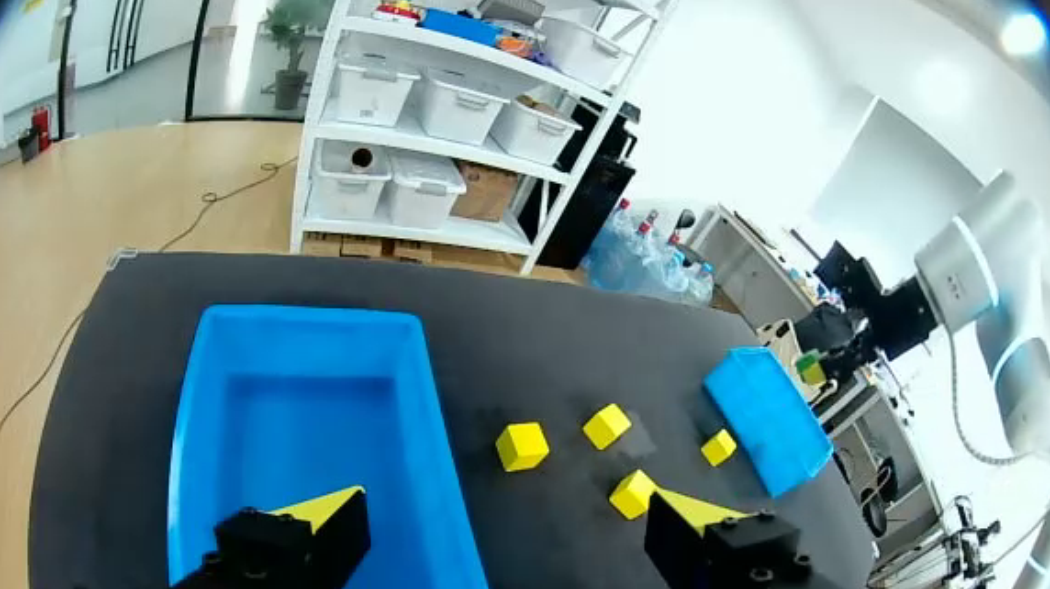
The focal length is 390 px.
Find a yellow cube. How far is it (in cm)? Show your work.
Pixel: (522, 446)
Opposite edges: (498, 449), (546, 443)
Size in the image = √((546 − 498)² + (449 − 443)²) = 48 px
Actual size ≈ 4.0 cm
Depth = focal length × actual size ÷ size in the image = 390 × 4.0 ÷ 48 = 32.5 cm
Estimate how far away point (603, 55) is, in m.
1.141
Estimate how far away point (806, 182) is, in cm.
257.6
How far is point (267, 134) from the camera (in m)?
1.971
